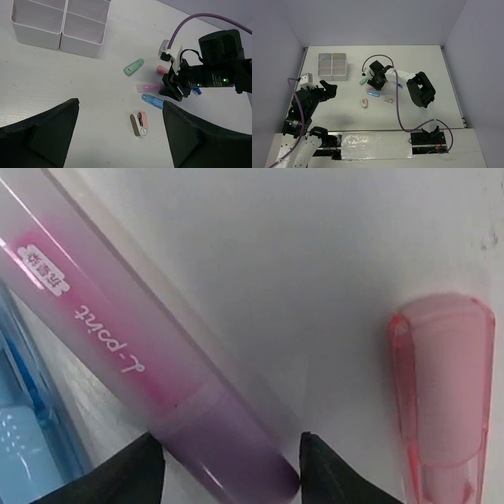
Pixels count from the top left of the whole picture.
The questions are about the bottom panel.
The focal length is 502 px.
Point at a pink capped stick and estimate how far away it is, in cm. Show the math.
Pixel: (443, 409)
Endpoints: (397, 413), (489, 413)
Span in the image = 489 − 397 = 92 px
True span ≈ 2.6 cm
Distance = focal length × true span / span in the image = 502 × 2.6 / 92 = 14.2 cm
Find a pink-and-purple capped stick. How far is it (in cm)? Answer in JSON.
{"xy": [104, 326], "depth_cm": 11.8}
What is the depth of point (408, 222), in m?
0.13
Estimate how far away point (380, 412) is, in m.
0.15
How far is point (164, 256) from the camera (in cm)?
12.5
